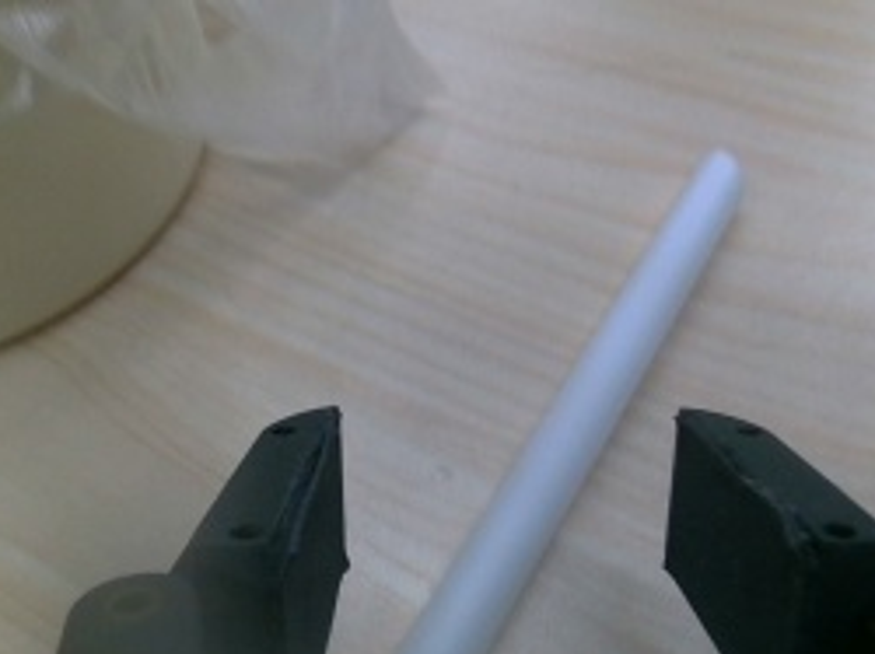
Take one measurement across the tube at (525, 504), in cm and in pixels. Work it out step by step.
Real size ≈ 1.2 cm
Edges: (499, 489), (559, 525)
Size in pixels = √((559 - 499)² + (525 - 489)²) = 70 px
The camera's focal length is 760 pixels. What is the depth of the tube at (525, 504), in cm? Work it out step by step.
Depth = focal length · real size / size in pixels = 760 · 1.2 / 70 = 13.0 cm
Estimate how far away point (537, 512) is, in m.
0.134
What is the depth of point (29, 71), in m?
0.117
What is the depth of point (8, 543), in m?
0.141
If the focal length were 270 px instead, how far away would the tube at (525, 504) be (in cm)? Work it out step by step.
Depth = focal length · real size / size in pixels = 270 · 1.2 / 70 = 4.6 cm
